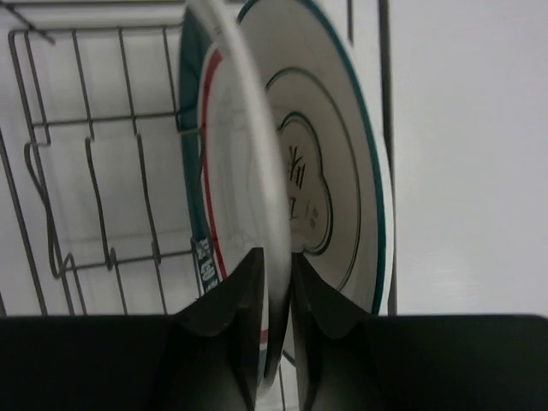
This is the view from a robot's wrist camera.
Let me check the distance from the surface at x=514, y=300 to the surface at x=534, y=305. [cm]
2.9 cm.
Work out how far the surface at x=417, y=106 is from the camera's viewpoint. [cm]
31.0 cm.
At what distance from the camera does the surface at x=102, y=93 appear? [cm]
26.1 cm.
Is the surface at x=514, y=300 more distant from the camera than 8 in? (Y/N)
Y.
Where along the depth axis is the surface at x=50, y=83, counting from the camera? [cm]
25.4 cm.
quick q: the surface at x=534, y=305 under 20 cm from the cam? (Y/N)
N.
